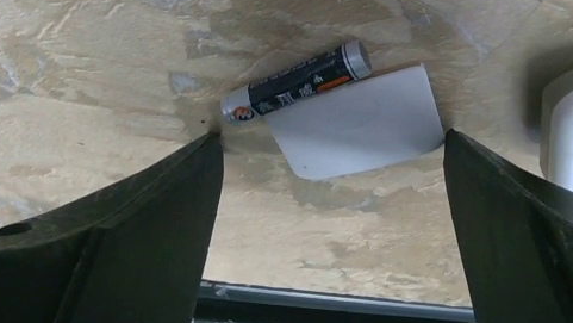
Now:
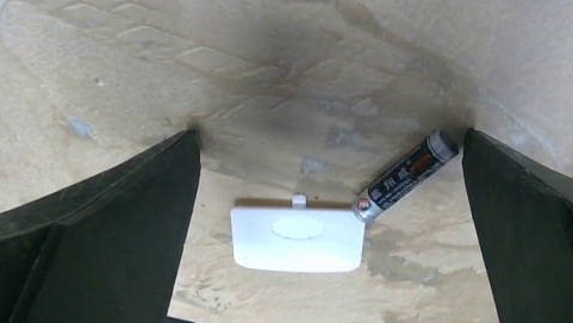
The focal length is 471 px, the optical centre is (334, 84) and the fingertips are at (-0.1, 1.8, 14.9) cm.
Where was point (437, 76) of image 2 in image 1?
out of view
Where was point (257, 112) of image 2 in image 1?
[91, 22]
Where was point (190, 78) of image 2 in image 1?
out of view
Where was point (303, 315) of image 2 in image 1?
[243, 254]
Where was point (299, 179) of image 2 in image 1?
[174, 101]
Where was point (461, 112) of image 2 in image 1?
out of view
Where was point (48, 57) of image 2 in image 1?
out of view
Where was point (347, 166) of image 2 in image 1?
[222, 78]
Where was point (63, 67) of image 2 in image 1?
out of view
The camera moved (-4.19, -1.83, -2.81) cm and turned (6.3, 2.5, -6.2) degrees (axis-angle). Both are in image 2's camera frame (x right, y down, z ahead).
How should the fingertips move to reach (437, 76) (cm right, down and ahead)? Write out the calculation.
Match in image 1: out of view, so can't triangulate
Estimated depth ≈ 13.6 cm
Right of the camera = (x − centre x) × depth / focal length = (437 − 334) × 13.6 / 471 = 3.0 cm
Down from the camera = (y − centre y) × depth / focal length = (76 − 84) × 13.6 / 471 = -0.2 cm
Offset = (right, down, depth) − fingertips = (3.0, -0.2, 13.6) − (-0.1, 1.8, 14.9) = (3.1, -2.0, -1.3) cm
Between the fingers? no
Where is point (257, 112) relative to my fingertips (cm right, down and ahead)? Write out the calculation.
Match in image 1: (91, 22)
Lens distortion: small
Without the rotation = (91, 22) rotated by (-6.3, -2.5, 6.2) degrees = (73, 46)
Parallax in x = 73 − 257 = -184 px
Pixels from centre = 73 − 334 = -261 px
Depth = (focal length × move right − pixels from centre × move ahead) / parallax = (471 × (-4.19) − (-261) × (-2.81)) / (-184) = (-1973.49 − 733.41) / (-184) = -2706.9 / (-184) = 14.7 cm
Right of the camera = (x − centre x) × depth / focal length = (257 − 334) × 14.7 / 471 = -2.4 cm
Down from the camera = (y − centre y) × depth / focal length = (112 − 84) × 14.7 / 471 = 0.9 cm
Offset = (right, down, depth) − fingertips = (-2.4, 0.9, 14.7) − (-0.1, 1.8, 14.9) = (-2.3, -0.9, -0.2) cm
Between the fingers? maybe
